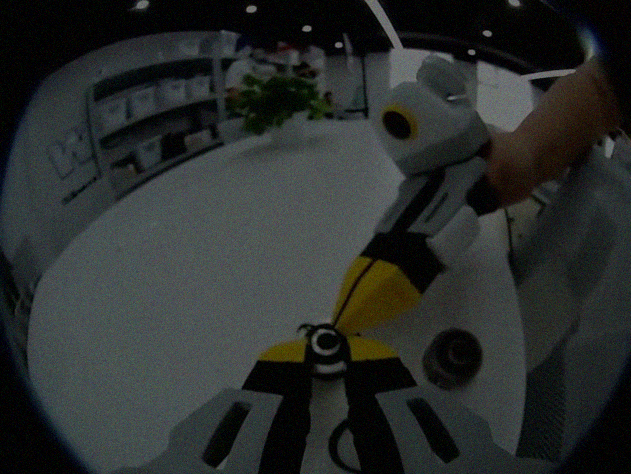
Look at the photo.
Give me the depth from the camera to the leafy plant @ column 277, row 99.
22.0 in
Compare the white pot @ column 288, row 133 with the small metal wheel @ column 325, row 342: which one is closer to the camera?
The small metal wheel
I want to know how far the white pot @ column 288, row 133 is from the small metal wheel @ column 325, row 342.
27.9 in
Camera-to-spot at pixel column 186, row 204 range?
15.3 in
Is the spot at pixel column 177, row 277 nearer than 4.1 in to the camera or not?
No
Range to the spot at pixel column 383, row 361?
3.1 in
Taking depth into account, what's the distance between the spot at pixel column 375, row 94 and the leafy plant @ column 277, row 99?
175.2 in
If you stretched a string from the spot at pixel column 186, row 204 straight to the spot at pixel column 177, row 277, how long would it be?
10.2 in
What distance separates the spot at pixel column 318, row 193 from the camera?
13.4 in
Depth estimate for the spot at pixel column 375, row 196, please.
12.6 in
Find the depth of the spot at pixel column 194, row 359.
5.0 in
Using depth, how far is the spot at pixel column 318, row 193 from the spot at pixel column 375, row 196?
3.6 in
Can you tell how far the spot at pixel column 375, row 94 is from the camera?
146.4 in
